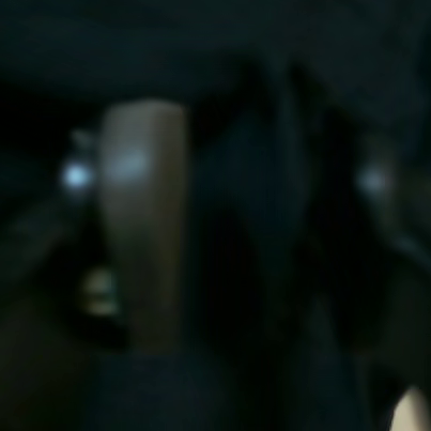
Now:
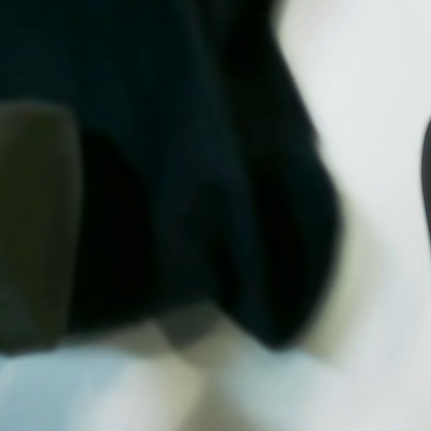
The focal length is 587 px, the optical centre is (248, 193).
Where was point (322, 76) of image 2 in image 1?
out of view
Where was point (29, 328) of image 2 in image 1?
on the gripper
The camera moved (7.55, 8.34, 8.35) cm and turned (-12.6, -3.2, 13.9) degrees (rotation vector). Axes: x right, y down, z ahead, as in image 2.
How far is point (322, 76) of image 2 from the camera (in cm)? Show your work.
In image 1: out of view, so can't triangulate
Depth ≈ 15.5 cm
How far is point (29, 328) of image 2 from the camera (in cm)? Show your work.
In image 1: it moves with the camera, so can't triangulate
Depth ≈ 8.0 cm
